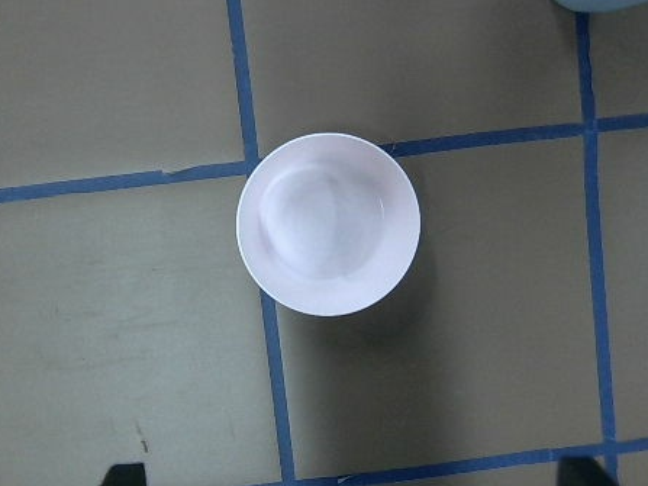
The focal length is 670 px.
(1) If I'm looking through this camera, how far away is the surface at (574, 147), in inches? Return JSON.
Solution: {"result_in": 19.1}
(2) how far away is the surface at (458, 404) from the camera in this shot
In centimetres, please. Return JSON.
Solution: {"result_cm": 50.2}
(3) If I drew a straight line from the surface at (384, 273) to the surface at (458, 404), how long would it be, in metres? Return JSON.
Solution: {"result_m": 0.122}
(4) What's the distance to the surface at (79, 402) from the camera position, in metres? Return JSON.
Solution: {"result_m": 0.486}
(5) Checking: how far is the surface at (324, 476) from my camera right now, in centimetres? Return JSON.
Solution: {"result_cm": 50.3}
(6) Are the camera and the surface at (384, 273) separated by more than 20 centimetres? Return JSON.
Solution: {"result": true}
